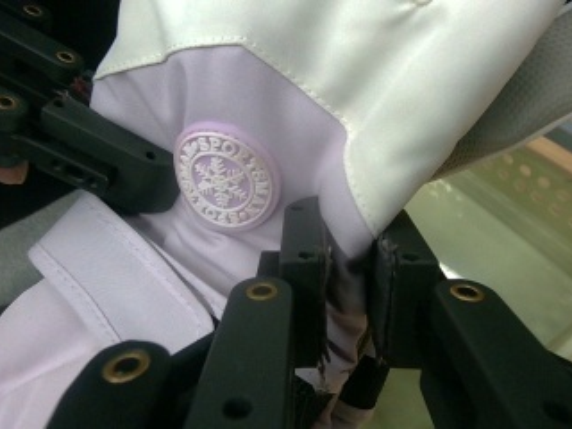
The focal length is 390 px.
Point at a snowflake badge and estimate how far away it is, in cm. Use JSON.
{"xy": [226, 174], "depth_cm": 9.6}
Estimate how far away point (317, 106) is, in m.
0.08
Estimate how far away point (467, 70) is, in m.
0.07
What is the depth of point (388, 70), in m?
0.08
